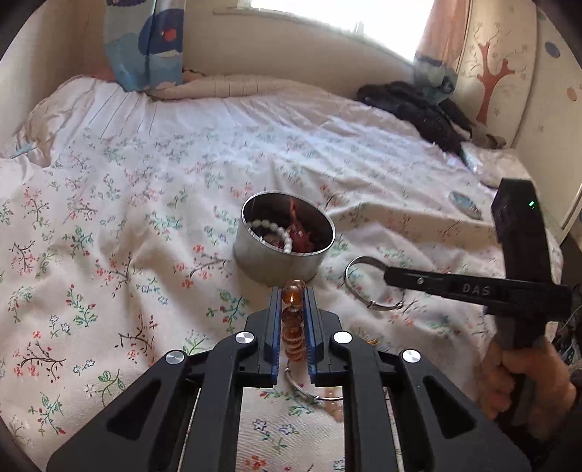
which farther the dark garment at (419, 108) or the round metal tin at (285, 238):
the dark garment
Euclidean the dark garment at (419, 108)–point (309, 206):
0.993 meters
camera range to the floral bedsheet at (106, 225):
0.221 meters
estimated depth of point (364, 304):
0.213 meters
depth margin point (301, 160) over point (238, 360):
0.336 meters
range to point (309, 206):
0.263 meters
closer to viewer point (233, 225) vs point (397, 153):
point (233, 225)
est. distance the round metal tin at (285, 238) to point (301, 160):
0.216 meters
